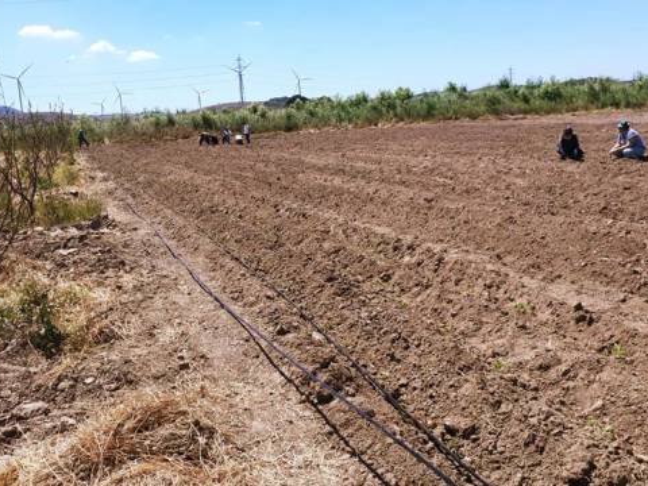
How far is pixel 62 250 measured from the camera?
8830mm

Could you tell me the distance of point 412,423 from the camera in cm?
406

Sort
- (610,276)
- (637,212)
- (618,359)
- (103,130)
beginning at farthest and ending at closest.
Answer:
(103,130)
(637,212)
(610,276)
(618,359)

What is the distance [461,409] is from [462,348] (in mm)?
860

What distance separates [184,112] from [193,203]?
112 ft

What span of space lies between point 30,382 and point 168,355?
1.05 m

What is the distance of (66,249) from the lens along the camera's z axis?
8909mm

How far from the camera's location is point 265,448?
12.6 feet

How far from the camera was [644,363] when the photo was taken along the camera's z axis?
4358 millimetres

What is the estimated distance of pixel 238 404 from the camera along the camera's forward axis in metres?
4.37

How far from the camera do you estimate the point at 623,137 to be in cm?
1184

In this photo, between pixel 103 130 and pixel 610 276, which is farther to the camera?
pixel 103 130

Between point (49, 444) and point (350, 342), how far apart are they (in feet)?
7.80

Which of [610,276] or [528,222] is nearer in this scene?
[610,276]

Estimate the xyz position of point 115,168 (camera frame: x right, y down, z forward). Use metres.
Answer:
(-7.01, -2.52, 21.46)

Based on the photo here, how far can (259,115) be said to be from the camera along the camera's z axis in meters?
41.4

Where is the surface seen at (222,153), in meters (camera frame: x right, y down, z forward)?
(-3.70, -3.26, 23.25)

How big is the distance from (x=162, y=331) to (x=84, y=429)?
6.46 ft

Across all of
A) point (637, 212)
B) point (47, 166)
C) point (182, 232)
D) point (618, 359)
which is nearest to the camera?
point (618, 359)

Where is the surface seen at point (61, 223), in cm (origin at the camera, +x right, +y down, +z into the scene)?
(-446, -33, 1082)

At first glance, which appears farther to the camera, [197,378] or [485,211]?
[485,211]

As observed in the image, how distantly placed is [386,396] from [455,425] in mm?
598

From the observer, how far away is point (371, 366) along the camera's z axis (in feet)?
15.8
